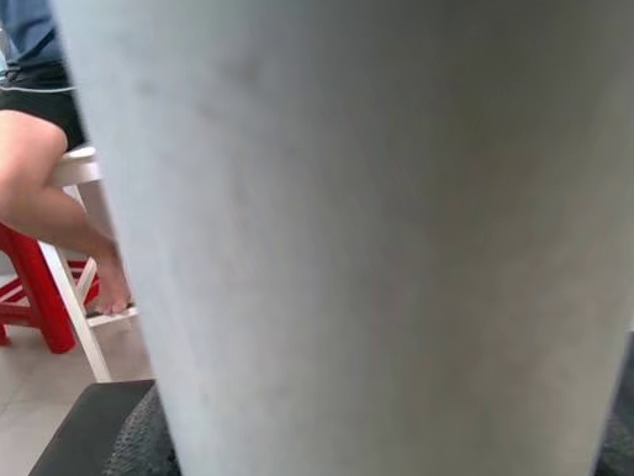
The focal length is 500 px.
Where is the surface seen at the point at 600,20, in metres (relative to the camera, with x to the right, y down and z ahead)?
(0.022, -0.017, 0.040)

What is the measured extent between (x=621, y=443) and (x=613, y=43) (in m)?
0.050

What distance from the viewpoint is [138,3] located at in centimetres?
4.3

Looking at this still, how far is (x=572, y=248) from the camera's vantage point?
0.152 feet

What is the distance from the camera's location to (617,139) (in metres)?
0.044

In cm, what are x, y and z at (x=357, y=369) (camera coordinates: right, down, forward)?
(0.4, 1.3, 5.1)

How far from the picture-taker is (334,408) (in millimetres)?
53

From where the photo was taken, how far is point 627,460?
0.204 ft

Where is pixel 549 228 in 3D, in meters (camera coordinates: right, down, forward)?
(0.021, -0.001, 0.045)

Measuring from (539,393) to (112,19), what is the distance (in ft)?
0.183

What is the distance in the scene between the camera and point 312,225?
46mm

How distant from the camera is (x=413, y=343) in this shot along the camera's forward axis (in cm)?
4.9

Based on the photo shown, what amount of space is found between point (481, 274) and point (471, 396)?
0.046 ft

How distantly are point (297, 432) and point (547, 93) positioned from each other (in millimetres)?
42

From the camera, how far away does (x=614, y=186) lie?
0.148 feet

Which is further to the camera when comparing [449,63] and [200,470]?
[200,470]

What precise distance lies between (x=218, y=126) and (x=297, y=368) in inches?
1.00

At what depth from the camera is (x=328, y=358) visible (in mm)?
51

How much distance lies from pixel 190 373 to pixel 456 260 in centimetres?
3.3

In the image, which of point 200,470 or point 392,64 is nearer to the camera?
point 392,64
